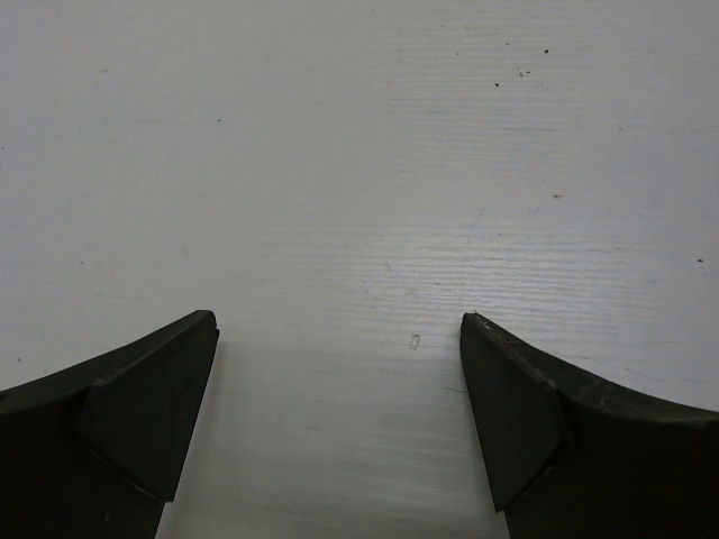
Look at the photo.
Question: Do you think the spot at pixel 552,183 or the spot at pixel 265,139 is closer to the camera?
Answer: spot at pixel 552,183

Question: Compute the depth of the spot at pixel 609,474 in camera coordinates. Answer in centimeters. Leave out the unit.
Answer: 6.3

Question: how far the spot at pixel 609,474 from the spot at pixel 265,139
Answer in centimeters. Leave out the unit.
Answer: 17.3

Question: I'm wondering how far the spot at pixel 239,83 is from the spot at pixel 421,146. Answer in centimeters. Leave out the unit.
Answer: 9.3

